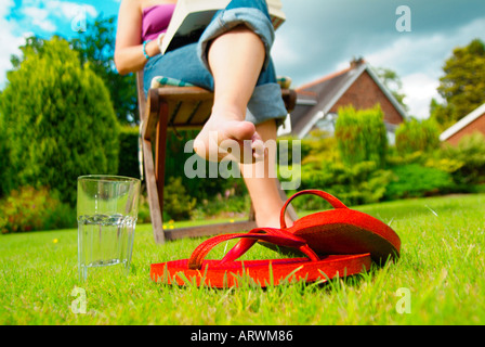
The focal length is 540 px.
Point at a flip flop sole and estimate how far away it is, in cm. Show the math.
Pixel: (259, 271)
Endpoints: (151, 275), (369, 265)
Span in the image = √((369 − 151)² + (275 − 265)²) = 218 px
True span ≈ 24.6 cm
Depth = focal length × true span ÷ span in the image = 540 × 24.6 ÷ 218 = 60.9 cm
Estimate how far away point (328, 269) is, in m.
0.60
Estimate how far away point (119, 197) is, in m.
0.78
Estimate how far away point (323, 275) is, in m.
0.60
